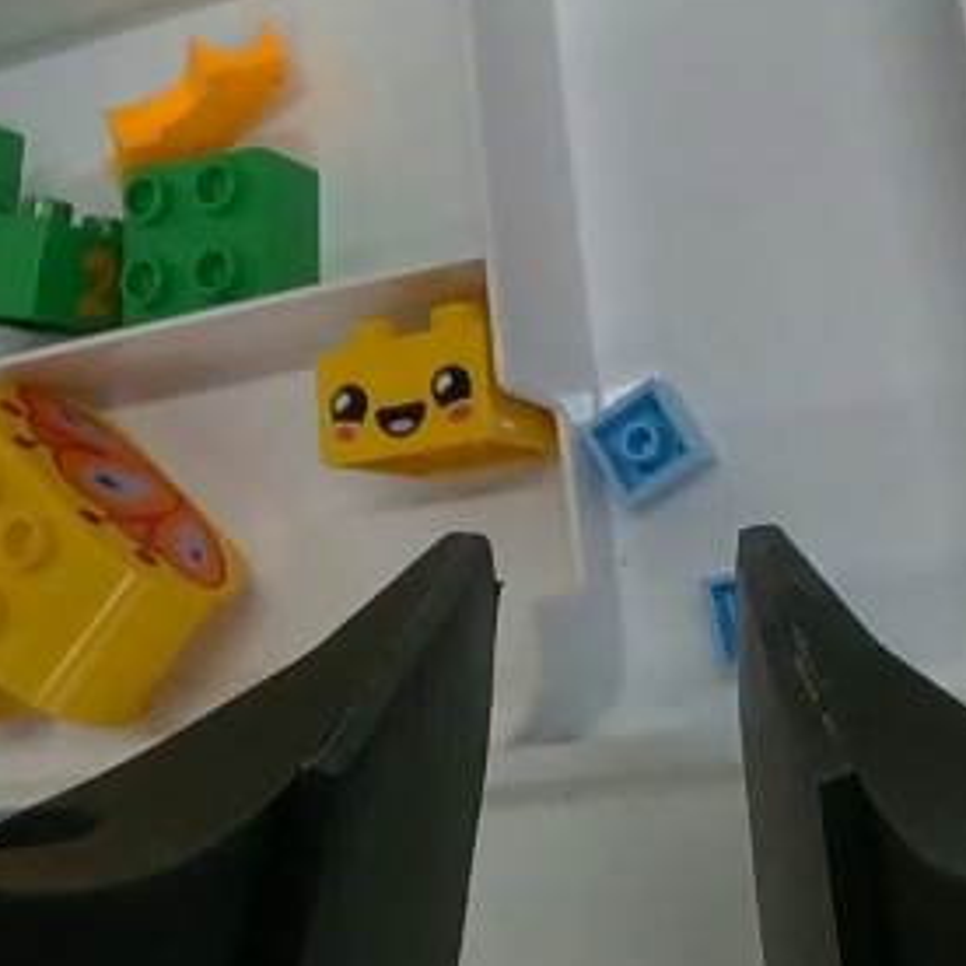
Scanning the image left to right, which of the small blue brick at (649,449) or the yellow face brick at (411,404) would the arm reach last?

the small blue brick

If the yellow face brick at (411,404) is going to bump into the small blue brick at (649,449) by moving sideways, it has to move which way in the picture, left or right?

right

